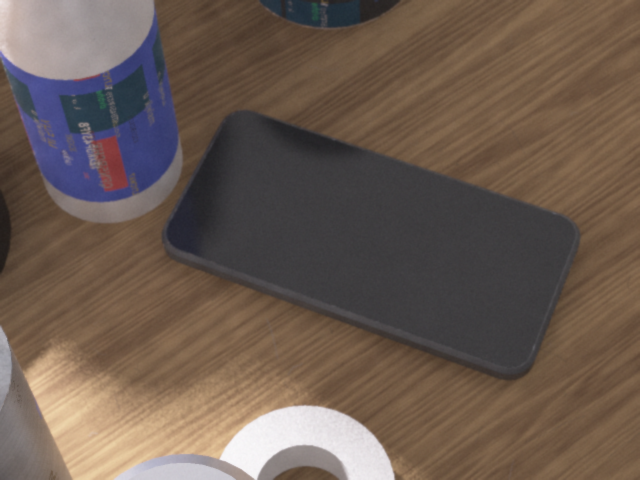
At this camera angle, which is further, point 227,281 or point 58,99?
point 227,281

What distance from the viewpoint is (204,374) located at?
1.718ft

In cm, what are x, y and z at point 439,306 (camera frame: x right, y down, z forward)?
(4.3, 2.4, 52.6)

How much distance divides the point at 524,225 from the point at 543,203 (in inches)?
0.75

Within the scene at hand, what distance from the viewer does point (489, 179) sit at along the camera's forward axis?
0.56 metres

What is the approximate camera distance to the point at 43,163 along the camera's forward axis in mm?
537

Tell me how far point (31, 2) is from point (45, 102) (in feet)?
0.15

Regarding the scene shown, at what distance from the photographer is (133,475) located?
0.36m

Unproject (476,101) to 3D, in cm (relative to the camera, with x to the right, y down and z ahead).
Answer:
(6.2, -5.5, 58.1)

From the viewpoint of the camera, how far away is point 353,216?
546 mm

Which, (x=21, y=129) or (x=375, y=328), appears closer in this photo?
(x=375, y=328)

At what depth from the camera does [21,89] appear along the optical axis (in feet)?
1.62

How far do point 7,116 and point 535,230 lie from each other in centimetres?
21.3

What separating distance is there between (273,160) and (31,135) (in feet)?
0.30

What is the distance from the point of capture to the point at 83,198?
1.781 ft

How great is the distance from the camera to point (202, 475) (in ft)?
1.19

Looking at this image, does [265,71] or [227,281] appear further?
[265,71]
